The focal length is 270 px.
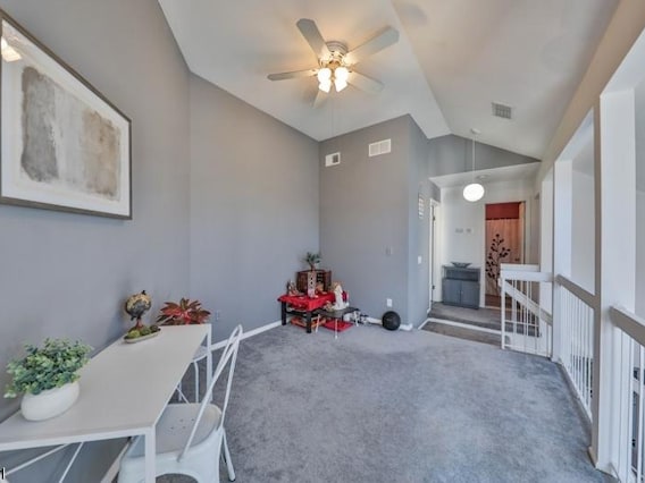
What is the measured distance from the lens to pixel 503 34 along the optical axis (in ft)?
6.63

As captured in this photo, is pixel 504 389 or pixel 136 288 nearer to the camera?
pixel 136 288

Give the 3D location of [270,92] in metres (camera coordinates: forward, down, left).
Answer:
(3.26, -1.83, 0.65)

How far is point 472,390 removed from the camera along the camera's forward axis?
2.41m

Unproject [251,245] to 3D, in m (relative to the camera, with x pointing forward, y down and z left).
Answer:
(3.59, 0.06, 0.98)

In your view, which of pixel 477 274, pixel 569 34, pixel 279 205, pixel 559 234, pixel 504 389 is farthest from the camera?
pixel 477 274

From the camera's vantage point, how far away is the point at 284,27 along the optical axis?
2306mm

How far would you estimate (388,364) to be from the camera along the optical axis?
9.34 feet

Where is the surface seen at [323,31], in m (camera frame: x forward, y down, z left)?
(2.32, -1.82, 0.00)

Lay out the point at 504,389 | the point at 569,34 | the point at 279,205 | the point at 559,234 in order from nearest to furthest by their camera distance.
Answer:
the point at 569,34
the point at 504,389
the point at 559,234
the point at 279,205

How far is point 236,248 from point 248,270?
34cm

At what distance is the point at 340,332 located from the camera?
3.72 m

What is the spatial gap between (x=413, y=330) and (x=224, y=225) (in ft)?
9.79

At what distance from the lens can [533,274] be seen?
10.4 feet

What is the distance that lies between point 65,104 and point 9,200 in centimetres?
55

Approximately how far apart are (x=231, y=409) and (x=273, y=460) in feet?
1.98

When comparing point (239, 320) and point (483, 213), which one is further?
point (483, 213)

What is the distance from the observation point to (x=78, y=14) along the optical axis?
1.27 metres

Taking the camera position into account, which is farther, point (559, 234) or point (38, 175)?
point (559, 234)

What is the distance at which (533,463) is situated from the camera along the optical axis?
5.46 feet

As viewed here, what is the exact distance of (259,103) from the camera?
351 centimetres

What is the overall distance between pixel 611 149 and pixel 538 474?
1902mm

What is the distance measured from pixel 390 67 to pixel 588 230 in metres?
3.74
